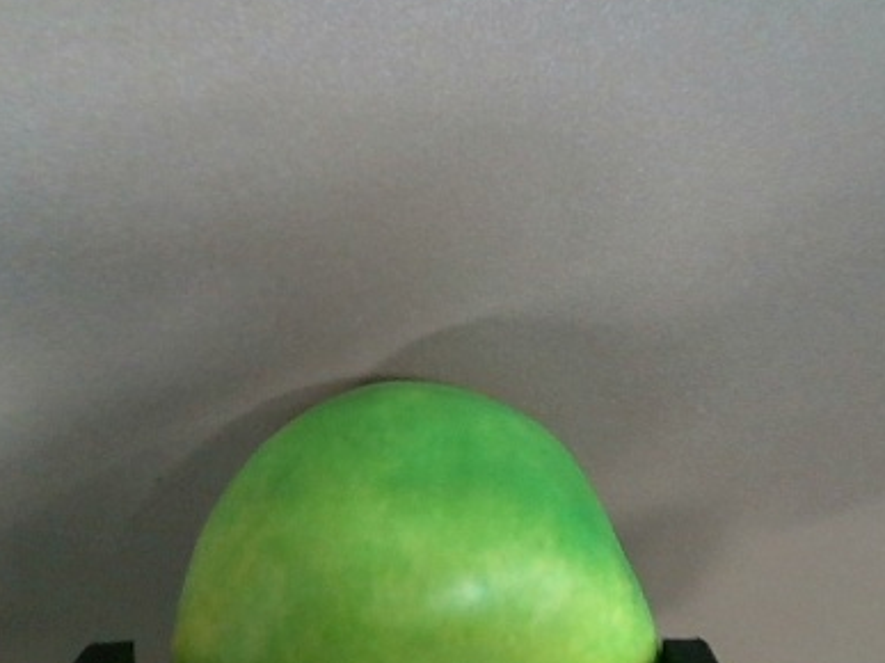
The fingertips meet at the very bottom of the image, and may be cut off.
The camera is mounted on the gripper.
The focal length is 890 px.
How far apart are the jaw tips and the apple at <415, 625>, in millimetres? 46
